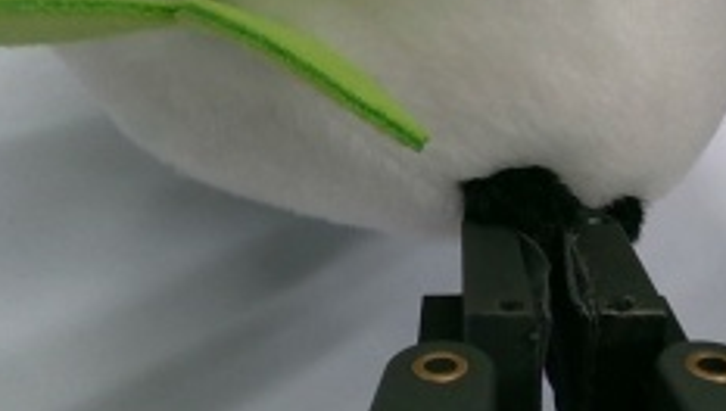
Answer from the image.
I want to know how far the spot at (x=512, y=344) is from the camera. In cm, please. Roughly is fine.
Roughly 8 centimetres.
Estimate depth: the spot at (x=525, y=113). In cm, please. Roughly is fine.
Roughly 9 centimetres.
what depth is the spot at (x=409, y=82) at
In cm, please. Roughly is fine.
The camera is 10 centimetres from the spot at (x=409, y=82).
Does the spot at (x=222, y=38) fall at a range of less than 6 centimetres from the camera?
No
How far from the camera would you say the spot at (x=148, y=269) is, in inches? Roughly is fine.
Roughly 6 inches.
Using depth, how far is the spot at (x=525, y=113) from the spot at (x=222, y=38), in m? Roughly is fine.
Just about 0.04 metres.
